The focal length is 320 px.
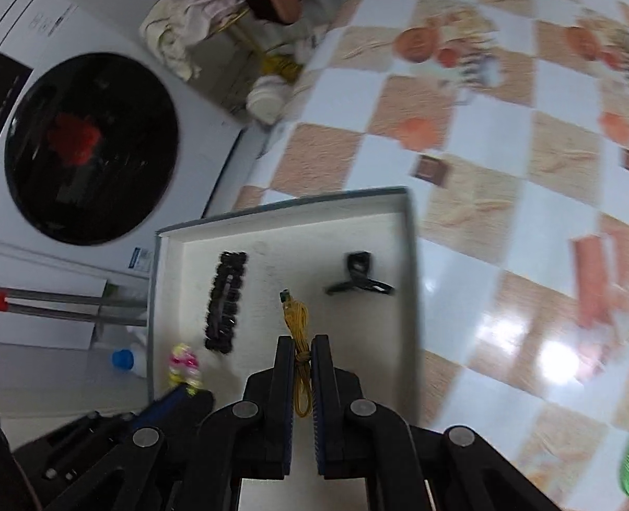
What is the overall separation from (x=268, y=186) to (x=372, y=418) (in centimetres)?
22.3

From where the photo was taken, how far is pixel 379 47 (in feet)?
0.825

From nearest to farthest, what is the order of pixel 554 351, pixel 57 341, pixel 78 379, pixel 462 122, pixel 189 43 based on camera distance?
pixel 554 351, pixel 462 122, pixel 189 43, pixel 78 379, pixel 57 341

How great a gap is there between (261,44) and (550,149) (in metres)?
1.057

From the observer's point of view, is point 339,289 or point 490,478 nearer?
point 490,478

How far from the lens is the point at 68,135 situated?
534mm

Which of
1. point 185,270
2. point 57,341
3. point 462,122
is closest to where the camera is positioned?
point 462,122

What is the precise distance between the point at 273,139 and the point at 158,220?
0.725 meters

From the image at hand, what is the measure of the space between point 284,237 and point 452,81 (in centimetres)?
19.0

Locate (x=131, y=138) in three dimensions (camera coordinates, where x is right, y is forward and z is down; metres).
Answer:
(-0.465, 0.691, -0.305)

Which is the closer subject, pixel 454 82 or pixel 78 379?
pixel 454 82

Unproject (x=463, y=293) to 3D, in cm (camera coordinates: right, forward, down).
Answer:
(9.5, 18.9, 2.3)

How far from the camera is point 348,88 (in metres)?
0.254

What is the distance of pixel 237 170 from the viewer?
1043mm

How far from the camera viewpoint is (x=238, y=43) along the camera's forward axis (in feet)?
3.560

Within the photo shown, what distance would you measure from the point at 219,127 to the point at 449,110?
2.956ft

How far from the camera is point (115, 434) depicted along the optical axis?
0.450 feet

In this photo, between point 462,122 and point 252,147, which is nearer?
point 462,122

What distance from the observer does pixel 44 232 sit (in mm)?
561

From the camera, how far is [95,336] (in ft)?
2.632

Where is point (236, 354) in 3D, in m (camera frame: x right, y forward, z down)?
(-0.060, 0.235, 0.076)

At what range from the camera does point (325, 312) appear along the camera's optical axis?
21.6 cm

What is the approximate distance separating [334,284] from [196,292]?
127mm
